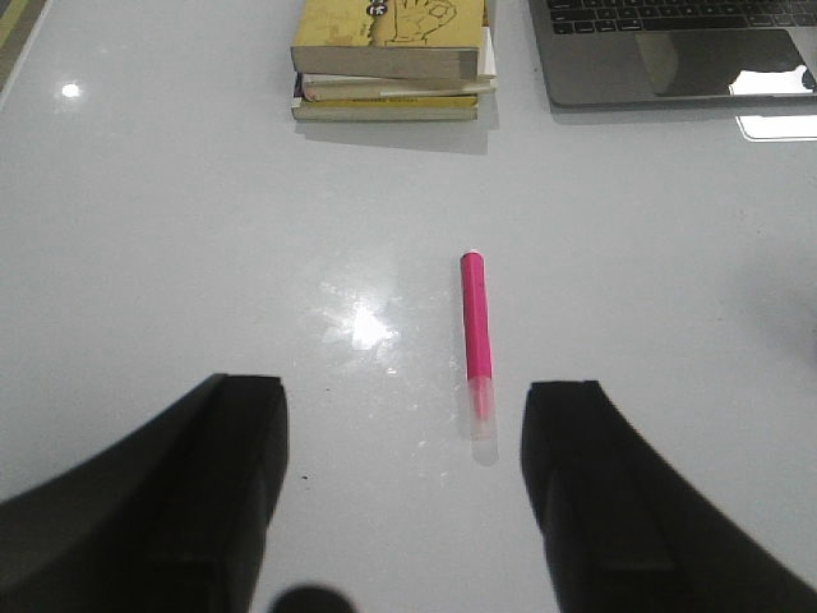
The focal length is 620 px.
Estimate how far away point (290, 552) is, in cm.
33.9
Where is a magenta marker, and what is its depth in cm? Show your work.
Location: (472, 267)
Opposite edges: (471, 252), (485, 462)
Span in the image = √((485 − 471)² + (462 − 252)²) = 210 px
Actual span ≈ 13.8 cm
Distance = focal length × actual span ÷ span in the image = 620 × 13.8 ÷ 210 = 40.7 cm
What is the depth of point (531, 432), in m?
0.11
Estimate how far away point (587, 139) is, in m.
0.51
